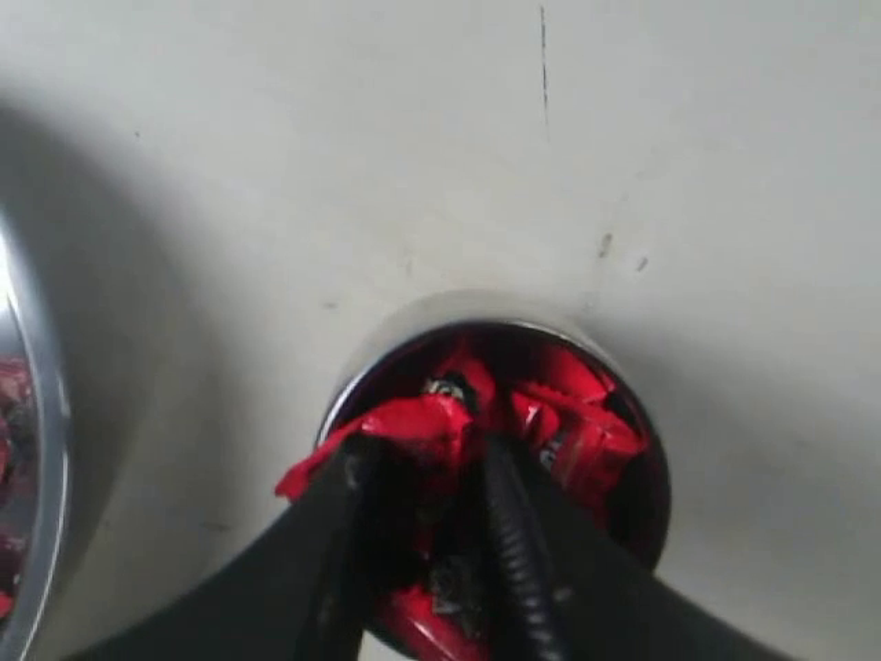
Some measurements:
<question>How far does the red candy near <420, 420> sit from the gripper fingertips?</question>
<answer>1.2 centimeters away.</answer>
